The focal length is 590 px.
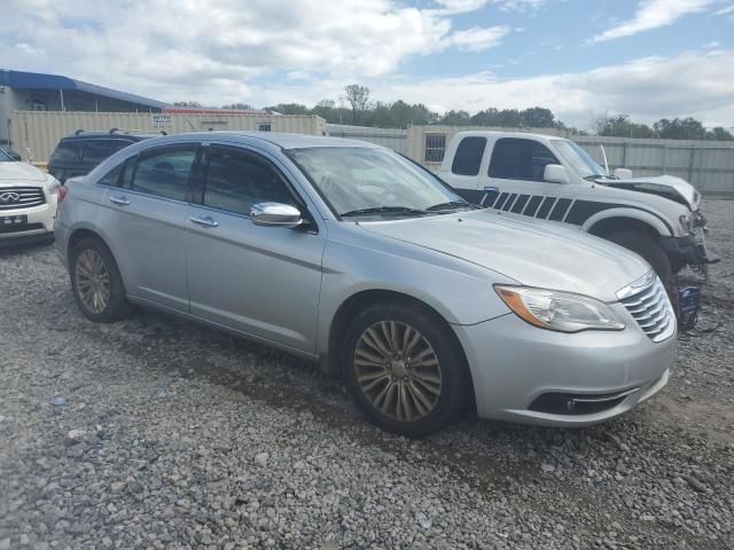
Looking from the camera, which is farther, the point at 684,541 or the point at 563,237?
the point at 563,237

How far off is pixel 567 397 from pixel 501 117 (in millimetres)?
44638

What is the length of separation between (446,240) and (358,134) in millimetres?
22552

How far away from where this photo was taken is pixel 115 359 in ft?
14.3

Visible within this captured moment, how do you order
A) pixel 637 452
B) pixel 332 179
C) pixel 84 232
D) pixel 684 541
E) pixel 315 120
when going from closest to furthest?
1. pixel 684 541
2. pixel 637 452
3. pixel 332 179
4. pixel 84 232
5. pixel 315 120

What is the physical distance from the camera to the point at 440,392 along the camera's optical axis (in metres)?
3.05

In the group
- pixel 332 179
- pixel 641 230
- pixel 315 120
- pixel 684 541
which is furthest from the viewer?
pixel 315 120

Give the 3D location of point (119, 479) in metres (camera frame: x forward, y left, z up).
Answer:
(2.83, 1.19, -0.99)

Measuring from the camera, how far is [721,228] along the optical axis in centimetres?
1341

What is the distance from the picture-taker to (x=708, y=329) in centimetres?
548

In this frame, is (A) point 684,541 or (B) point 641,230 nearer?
(A) point 684,541

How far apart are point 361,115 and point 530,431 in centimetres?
5177

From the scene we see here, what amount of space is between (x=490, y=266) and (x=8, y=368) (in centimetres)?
345

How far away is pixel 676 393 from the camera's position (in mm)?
4016

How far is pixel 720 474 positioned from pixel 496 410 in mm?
1208

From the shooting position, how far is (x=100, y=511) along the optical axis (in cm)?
259

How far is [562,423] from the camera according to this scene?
2881 millimetres

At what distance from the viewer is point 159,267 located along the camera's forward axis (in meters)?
4.43

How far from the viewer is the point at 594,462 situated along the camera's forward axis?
122 inches

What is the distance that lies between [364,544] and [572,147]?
678 centimetres

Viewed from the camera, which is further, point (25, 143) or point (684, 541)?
point (25, 143)

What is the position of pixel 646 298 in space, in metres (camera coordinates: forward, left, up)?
(3.25, -1.55, -0.13)

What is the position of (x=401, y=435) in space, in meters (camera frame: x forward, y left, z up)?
(3.27, -0.19, -0.90)
